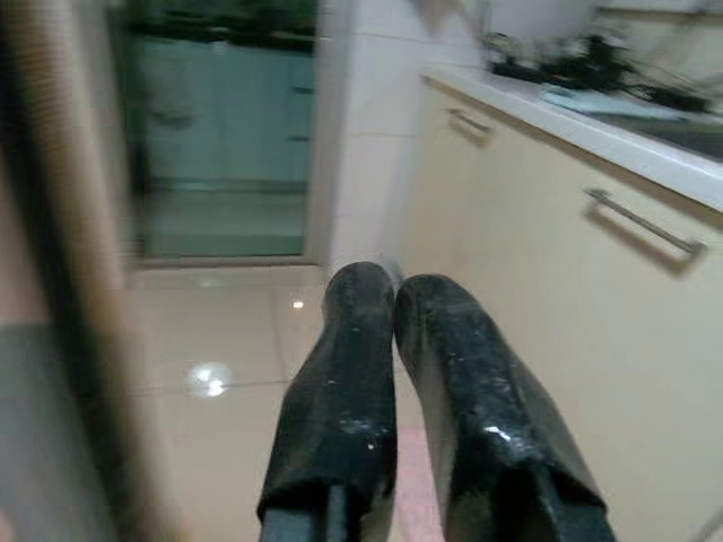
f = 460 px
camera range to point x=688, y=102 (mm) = 899
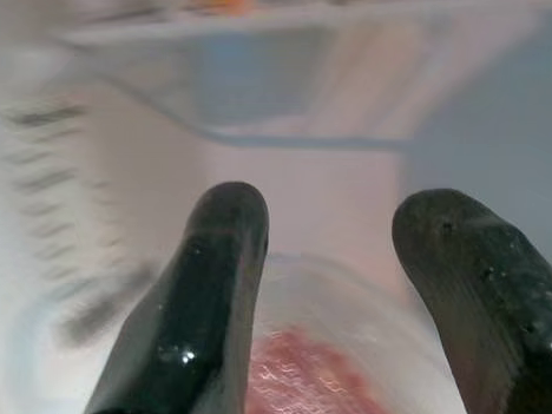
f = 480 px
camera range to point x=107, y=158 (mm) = 238
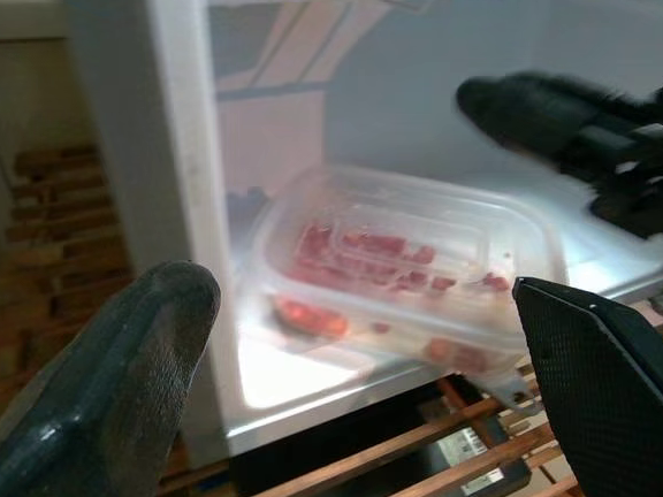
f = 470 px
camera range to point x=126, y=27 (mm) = 119
